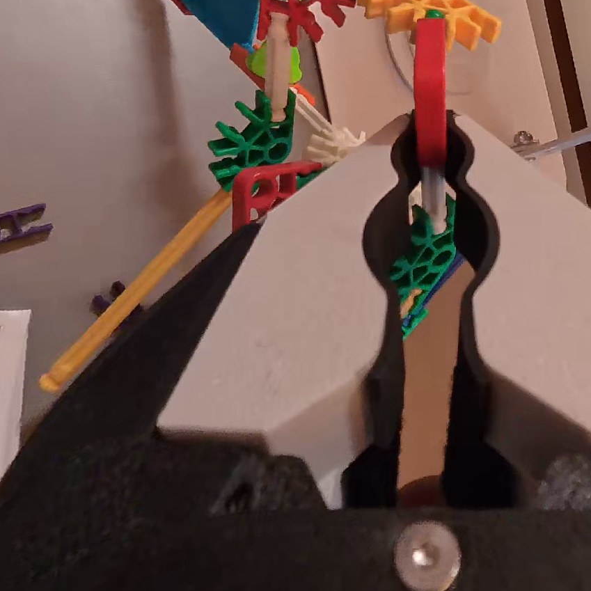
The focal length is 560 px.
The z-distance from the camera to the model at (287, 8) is 13.3 centimetres.
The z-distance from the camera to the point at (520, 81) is 31.7 centimetres.
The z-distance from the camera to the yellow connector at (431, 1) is 11.7 centimetres.
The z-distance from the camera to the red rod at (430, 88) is 10.2 centimetres.
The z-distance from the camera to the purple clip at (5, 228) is 22.0 centimetres.
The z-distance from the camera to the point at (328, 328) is 7.9 centimetres.
